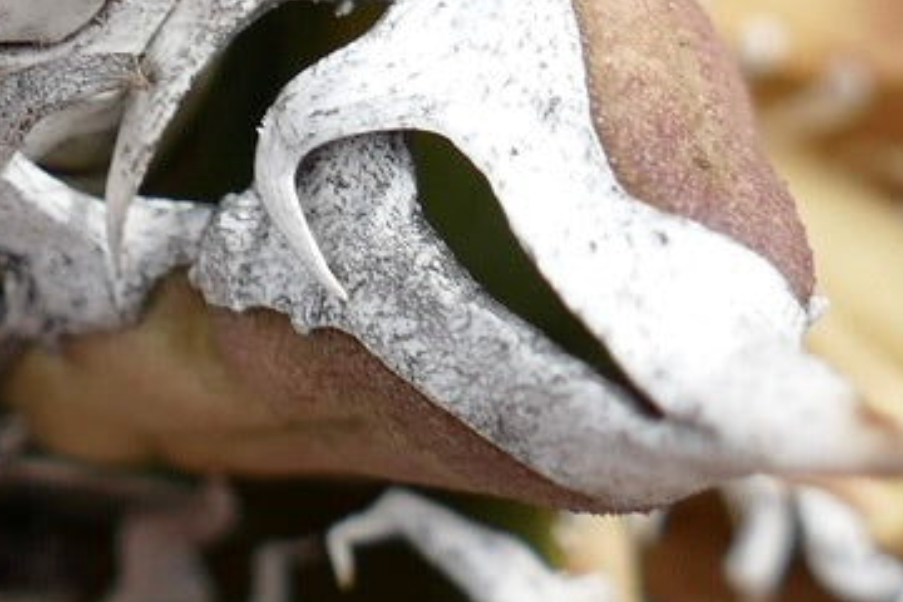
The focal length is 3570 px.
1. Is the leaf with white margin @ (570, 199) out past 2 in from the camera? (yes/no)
Yes.
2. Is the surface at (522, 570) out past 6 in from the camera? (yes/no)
No.
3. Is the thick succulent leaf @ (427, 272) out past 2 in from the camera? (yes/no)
Yes.
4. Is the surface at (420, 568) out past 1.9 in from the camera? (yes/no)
Yes.
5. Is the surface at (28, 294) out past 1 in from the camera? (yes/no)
Yes.
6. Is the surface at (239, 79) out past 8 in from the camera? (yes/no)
No.
